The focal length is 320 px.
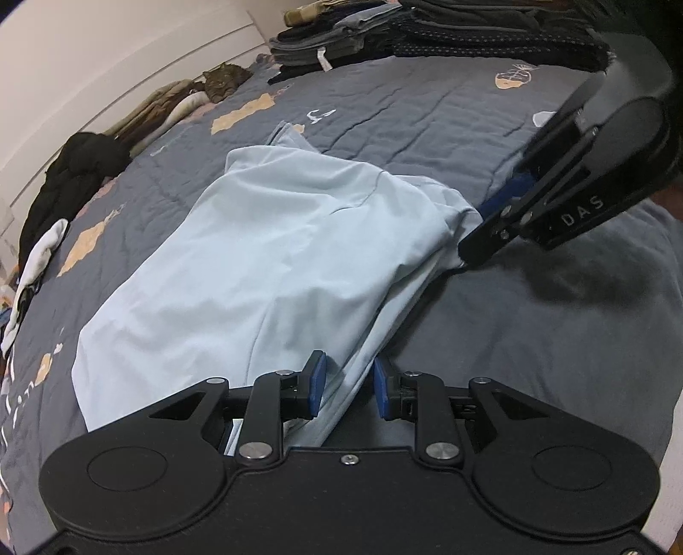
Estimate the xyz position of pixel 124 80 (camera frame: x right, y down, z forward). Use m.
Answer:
(-1.154, -1.034, 1.079)

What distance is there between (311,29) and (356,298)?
0.849 m

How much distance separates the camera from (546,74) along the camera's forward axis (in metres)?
0.364

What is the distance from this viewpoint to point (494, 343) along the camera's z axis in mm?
154

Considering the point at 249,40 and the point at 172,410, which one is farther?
the point at 249,40

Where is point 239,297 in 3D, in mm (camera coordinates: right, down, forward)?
(-68, 8, 189)

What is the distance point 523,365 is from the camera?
141 mm

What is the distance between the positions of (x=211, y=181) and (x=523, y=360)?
46.8cm

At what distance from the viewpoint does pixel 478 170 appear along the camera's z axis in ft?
0.822

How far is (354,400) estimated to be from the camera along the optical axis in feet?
0.511

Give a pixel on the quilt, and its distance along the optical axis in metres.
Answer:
[533,341], 0.146 metres

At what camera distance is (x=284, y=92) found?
73.0 cm

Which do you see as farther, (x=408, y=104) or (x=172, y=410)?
(x=408, y=104)

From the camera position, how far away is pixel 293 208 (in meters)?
0.230

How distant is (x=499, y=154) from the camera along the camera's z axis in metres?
0.258

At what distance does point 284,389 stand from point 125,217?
0.636 metres

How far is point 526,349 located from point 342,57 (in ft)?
2.788

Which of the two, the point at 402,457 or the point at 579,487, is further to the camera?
the point at 402,457
